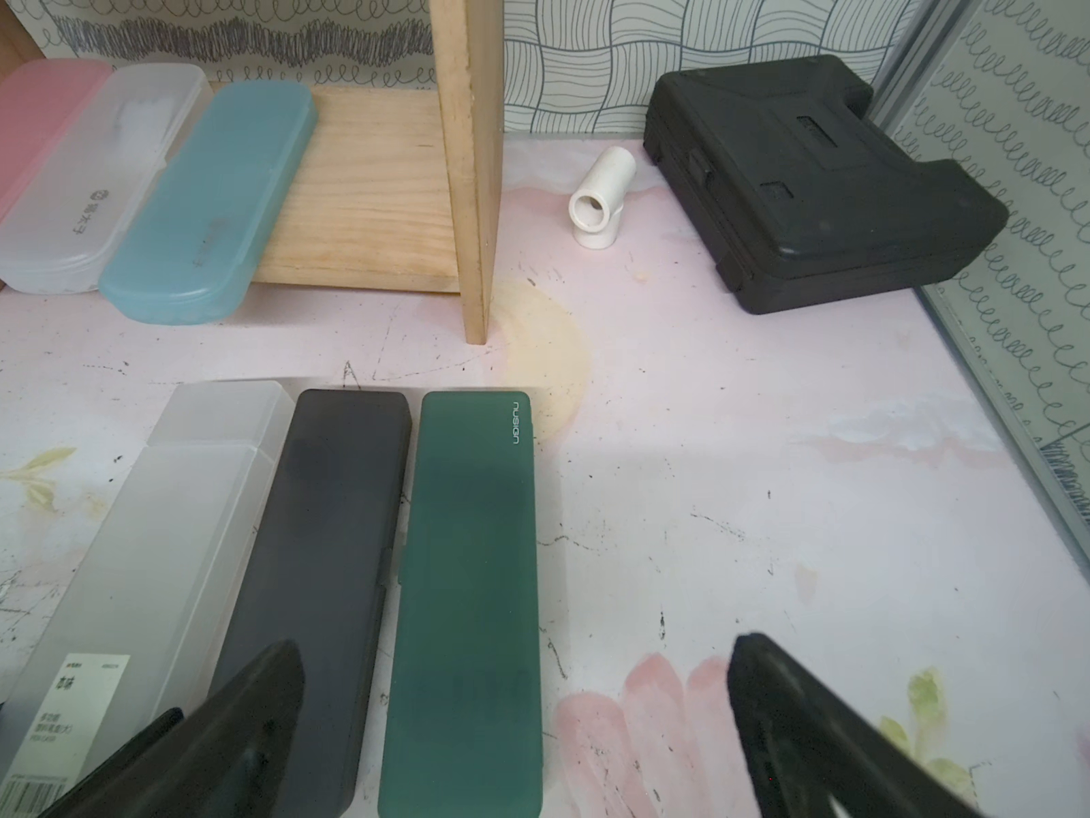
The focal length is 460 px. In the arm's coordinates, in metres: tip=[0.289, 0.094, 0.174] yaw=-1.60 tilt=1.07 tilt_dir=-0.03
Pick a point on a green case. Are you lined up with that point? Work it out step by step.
Green case: at (460, 759)
Spot straight below the gripper: (509, 706)
Gap right in the image ≈ -0.020 m
Gap up in the image ≈ -0.018 m
Image right, in the arm's axes = (cos(yaw), sin(yaw)) = (cos(-1.60), sin(-1.60)) = (-0.029, -1.000)
Image up, in the arm's axes = (-sin(yaw), cos(yaw)) = (1.000, -0.029)
Move = gap right × image right + gap up × image up = -0.020 × (-0.029, -1.000) + (-0.018) × (1.000, -0.029) = (-0.017, 0.021) m
New position = tip + move = (0.289, 0.094) + (-0.017, 0.021) = (0.272, 0.115) m
Length of the move = √((-0.017)² + 0.021²) = 0.027 m
Lined up (within 0.02 m)? 0.027 ≥ 0.02, so no
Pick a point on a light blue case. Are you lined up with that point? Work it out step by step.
Light blue case: at (179, 274)
Spot straight below the gripper: (509, 706)
Gap right in the image ≈ -0.187 m
Gap up in the image ≈ 0.186 m
Image right, in the arm's axes = (cos(yaw), sin(yaw)) = (cos(-1.60), sin(-1.60)) = (-0.029, -1.000)
Image up, in the arm's axes = (-sin(yaw), cos(yaw)) = (1.000, -0.029)
Move = gap right × image right + gap up × image up = -0.187 × (-0.029, -1.000) + 0.186 × (1.000, -0.029) = (0.191, 0.182) m
New position = tip + move = (0.289, 0.094) + (0.191, 0.182) = (0.480, 0.276) m
Length of the move = √(0.191² + 0.182²) = 0.264 m
Lined up (within 0.02 m)? 0.264 ≥ 0.02, so no
